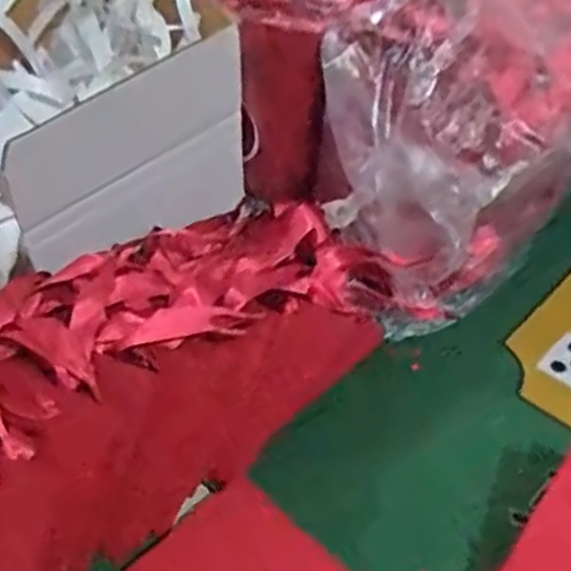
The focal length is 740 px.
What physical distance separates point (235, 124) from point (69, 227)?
5.56 inches

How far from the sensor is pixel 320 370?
52.4 cm

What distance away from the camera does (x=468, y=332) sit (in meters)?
0.566

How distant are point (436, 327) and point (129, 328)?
242mm

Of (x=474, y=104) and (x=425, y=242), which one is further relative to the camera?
(x=425, y=242)

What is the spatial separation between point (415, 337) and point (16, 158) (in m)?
0.307

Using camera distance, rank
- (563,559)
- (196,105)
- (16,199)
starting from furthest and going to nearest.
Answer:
(196,105), (16,199), (563,559)

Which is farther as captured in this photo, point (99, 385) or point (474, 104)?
point (474, 104)

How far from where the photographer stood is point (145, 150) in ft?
1.677

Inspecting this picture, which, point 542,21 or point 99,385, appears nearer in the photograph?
point 99,385

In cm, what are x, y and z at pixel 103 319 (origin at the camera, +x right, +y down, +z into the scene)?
(-11.3, 2.1, 44.7)

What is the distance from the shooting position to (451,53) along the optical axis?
496 mm

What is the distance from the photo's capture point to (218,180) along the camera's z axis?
0.576 metres

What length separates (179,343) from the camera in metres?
0.447

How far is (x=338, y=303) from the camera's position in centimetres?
53.8

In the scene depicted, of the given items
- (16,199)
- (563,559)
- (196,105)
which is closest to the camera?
(563,559)

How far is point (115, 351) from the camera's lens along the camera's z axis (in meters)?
0.436

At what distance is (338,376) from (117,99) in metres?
0.238

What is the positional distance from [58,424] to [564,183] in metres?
0.455

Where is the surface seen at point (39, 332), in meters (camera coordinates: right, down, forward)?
(-0.152, 0.029, 0.443)

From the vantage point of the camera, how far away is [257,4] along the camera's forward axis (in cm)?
56.1

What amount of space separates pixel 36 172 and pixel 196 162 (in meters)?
0.127

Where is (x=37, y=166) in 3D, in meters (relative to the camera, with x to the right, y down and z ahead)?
(-0.155, -0.073, 0.461)
